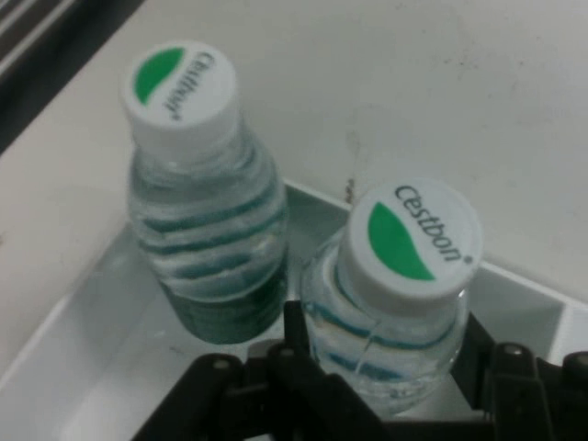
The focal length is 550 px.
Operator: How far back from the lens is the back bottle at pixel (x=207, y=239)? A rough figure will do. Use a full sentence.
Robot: The range from the camera to the back bottle at pixel (x=207, y=239) is 7 inches.
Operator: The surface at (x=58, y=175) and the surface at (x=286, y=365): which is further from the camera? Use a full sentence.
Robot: Of the surface at (x=58, y=175) and the surface at (x=286, y=365), the camera is farther from the surface at (x=58, y=175).
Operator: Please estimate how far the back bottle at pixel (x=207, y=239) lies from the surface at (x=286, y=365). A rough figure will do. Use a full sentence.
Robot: In the real scene, the back bottle at pixel (x=207, y=239) and the surface at (x=286, y=365) are separated by 3 inches, point to point.
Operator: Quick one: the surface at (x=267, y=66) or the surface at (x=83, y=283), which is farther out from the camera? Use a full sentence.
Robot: Of the surface at (x=83, y=283) and the surface at (x=267, y=66), the more remote from the camera is the surface at (x=267, y=66).
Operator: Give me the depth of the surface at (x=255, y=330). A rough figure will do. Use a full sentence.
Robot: The depth of the surface at (x=255, y=330) is 10 inches.
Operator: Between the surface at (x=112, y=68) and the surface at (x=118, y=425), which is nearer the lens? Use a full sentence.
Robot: In the comparison between the surface at (x=118, y=425) and the surface at (x=112, y=68), the closer to the camera is the surface at (x=118, y=425).
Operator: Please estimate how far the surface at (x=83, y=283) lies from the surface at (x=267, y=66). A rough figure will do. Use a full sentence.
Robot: The actual distance between the surface at (x=83, y=283) and the surface at (x=267, y=66) is close to 8 inches.
